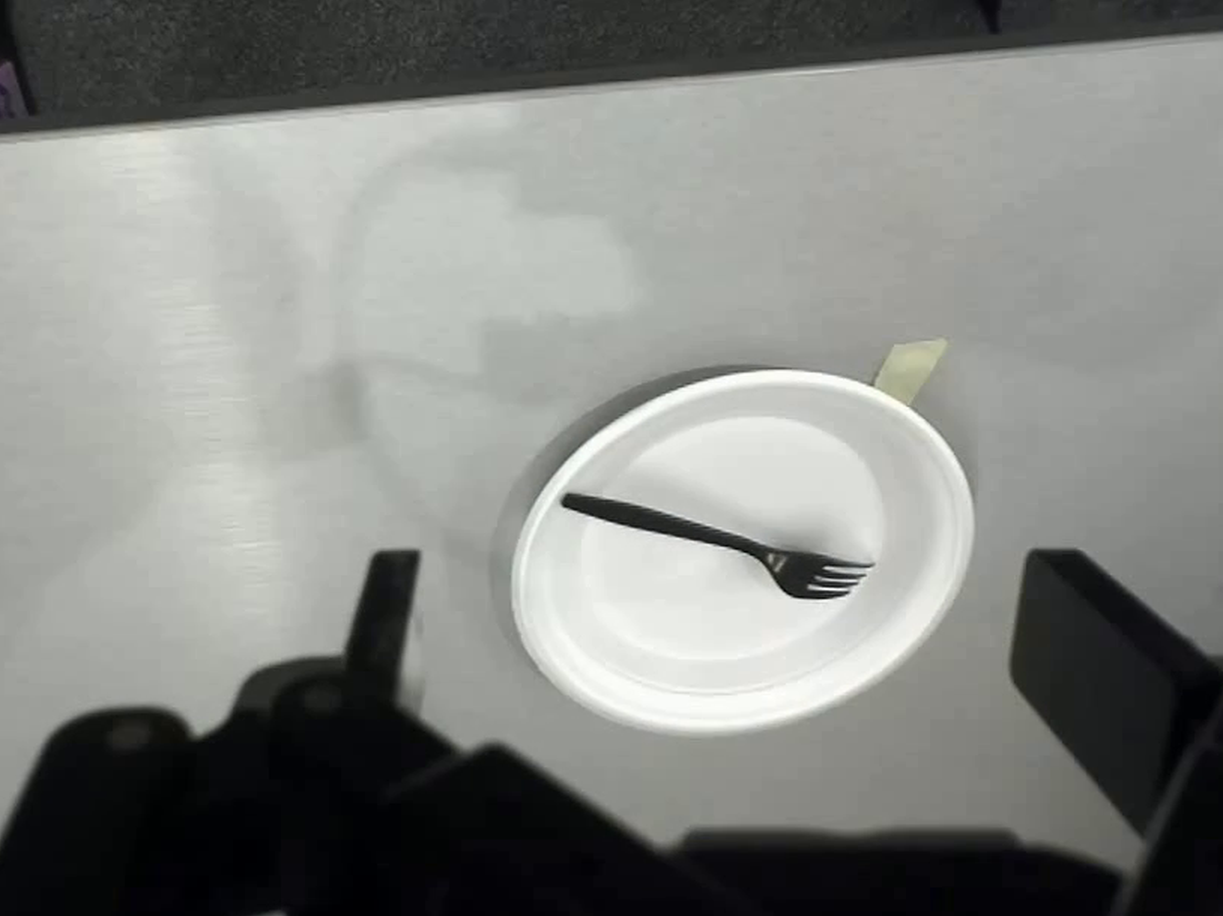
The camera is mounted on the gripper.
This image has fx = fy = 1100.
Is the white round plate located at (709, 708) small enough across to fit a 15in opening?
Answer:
Yes
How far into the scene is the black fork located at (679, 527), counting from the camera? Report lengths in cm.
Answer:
52.8cm
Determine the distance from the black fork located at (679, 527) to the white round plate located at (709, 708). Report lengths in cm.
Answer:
12.5cm
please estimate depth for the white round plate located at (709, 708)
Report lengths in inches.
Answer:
23.4in
